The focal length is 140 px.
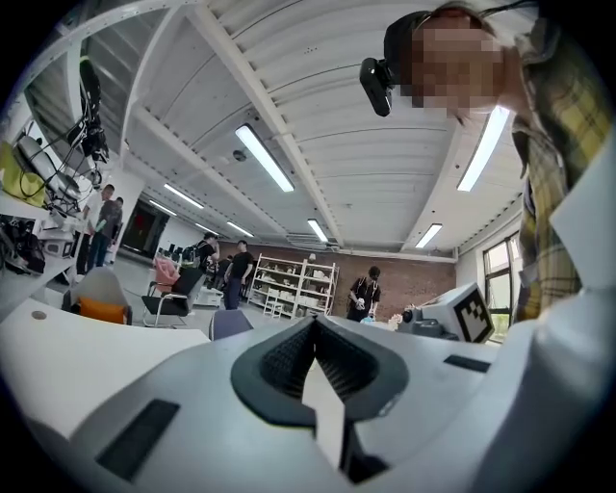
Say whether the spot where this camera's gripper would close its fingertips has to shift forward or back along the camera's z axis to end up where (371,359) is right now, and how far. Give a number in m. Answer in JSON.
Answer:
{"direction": "back", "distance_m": 0.053}

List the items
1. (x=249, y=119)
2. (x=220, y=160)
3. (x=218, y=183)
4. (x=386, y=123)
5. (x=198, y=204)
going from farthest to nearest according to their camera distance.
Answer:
(x=198, y=204) → (x=218, y=183) → (x=220, y=160) → (x=249, y=119) → (x=386, y=123)

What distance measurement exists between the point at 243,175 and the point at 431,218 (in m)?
4.054

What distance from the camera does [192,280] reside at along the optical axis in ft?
5.193

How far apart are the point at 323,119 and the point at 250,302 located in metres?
5.556

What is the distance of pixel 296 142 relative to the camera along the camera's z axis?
177.4 cm

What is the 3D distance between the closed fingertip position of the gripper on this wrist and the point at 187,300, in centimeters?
212.5

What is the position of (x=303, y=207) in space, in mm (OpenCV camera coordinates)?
(-174, -914, 3481)

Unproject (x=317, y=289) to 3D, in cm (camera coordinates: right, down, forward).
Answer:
(20.4, 142.9, 454.3)

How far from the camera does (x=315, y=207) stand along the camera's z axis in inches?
132.77

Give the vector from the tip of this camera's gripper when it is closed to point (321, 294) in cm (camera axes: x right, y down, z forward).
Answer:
(32.7, 142.7, 411.1)

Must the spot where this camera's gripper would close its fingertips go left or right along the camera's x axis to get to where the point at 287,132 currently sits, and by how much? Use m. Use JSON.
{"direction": "left", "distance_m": 0.288}

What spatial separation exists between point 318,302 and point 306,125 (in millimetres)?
4192

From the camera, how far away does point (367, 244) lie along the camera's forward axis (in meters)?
4.686

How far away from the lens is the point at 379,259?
449.1 cm

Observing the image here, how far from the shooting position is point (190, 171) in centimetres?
265.0

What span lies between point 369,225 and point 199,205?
4.668 m

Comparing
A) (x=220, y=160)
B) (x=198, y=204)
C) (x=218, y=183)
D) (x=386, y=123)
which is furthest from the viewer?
(x=198, y=204)

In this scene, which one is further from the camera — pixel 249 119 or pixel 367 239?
pixel 367 239

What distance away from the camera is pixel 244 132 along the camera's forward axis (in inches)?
52.78

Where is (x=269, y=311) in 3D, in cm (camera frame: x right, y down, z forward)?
(-137.7, 220.3, 445.7)

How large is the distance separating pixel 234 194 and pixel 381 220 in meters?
3.559

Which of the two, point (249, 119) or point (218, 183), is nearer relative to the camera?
point (249, 119)

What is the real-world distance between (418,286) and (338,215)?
3300 mm

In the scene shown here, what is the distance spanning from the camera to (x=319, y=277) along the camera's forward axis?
4.519 m

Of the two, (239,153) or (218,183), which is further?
(218,183)

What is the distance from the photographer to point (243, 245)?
3.250 meters
